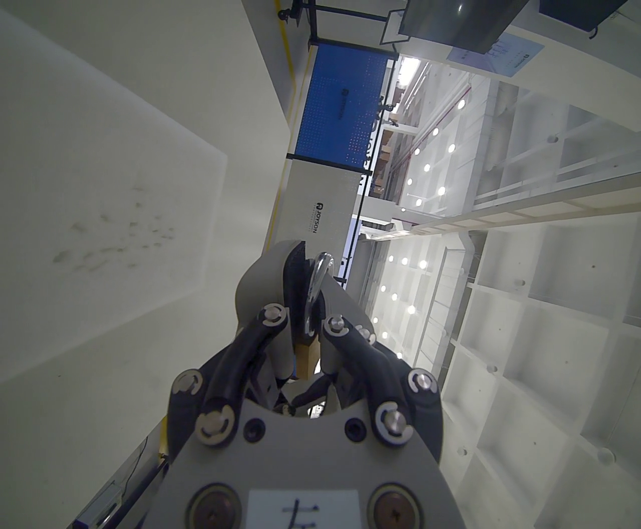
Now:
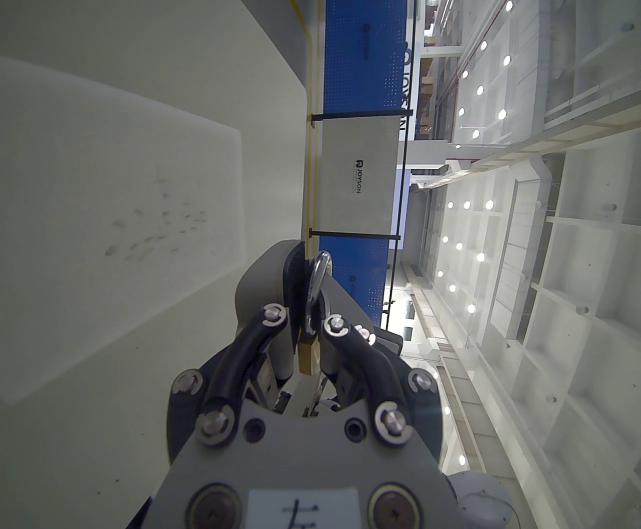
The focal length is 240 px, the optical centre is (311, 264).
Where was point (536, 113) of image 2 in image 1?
[468, 195]
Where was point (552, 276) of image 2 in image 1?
[468, 335]
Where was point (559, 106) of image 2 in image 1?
[487, 193]
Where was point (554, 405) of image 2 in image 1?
[464, 457]
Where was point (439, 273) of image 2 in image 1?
[375, 319]
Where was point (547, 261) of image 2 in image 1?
[465, 321]
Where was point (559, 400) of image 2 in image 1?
[469, 452]
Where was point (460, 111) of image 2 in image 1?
[409, 181]
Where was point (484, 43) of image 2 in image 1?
[436, 130]
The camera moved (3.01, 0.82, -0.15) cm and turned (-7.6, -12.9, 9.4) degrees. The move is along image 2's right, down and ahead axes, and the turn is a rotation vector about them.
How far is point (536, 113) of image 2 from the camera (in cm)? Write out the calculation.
In image 1: (468, 195)
Lens distortion: too large to triangulate
Depth ≈ 369.3 cm
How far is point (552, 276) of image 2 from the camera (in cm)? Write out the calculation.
In image 1: (468, 335)
Lens distortion: too large to triangulate
Depth ≈ 391.5 cm
